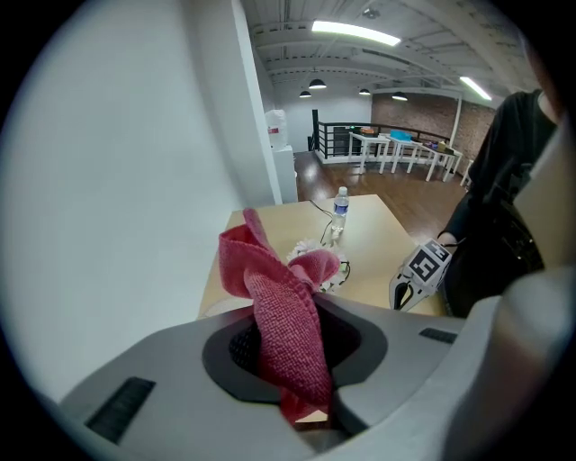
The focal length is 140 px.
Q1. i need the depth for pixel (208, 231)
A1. 0.629 m

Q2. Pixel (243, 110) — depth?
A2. 0.717 m

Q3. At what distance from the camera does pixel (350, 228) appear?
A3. 0.672 m

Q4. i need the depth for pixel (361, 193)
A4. 2.239 m

